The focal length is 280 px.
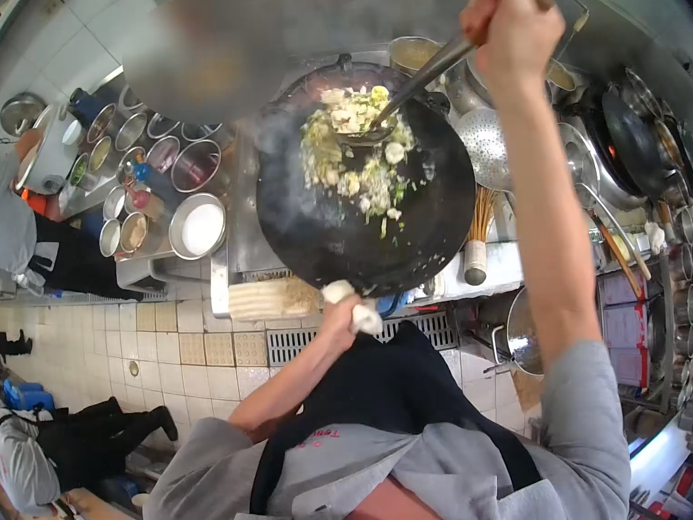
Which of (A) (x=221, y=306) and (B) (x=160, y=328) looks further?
(B) (x=160, y=328)

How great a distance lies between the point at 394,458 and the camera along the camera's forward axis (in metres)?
0.169

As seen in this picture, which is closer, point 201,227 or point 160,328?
point 201,227

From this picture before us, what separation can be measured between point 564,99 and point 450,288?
89.9cm

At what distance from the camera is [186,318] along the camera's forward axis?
1454 mm

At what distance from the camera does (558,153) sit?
16.7cm

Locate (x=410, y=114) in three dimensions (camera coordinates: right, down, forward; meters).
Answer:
(0.139, -0.311, 0.533)

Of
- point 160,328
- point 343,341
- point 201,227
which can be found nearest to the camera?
point 343,341

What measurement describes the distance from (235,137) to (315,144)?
341 millimetres

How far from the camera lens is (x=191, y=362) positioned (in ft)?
4.525

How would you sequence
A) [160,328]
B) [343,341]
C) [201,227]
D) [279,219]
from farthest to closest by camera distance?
[160,328] → [201,227] → [279,219] → [343,341]

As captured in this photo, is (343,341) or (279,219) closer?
(343,341)

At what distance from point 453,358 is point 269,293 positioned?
3.430ft

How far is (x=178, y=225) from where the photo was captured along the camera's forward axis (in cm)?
64.2

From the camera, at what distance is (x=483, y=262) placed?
535 mm

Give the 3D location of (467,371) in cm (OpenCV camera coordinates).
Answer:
(62.9, 57.9, 128.2)

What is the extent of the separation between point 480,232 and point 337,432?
0.538m

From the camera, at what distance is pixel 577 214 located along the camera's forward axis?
0.600 feet

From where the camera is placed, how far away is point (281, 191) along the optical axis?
0.552 meters

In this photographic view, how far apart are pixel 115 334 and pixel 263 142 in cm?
193.6

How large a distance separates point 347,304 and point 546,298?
31.8cm

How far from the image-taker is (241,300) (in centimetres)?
65.5

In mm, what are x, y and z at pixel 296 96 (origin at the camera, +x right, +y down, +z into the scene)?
(-133, -441, 659)
